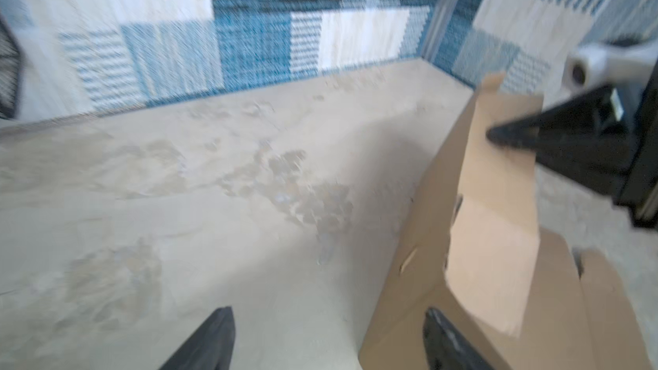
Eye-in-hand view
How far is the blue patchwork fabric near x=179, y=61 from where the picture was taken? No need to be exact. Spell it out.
Forty-three centimetres.

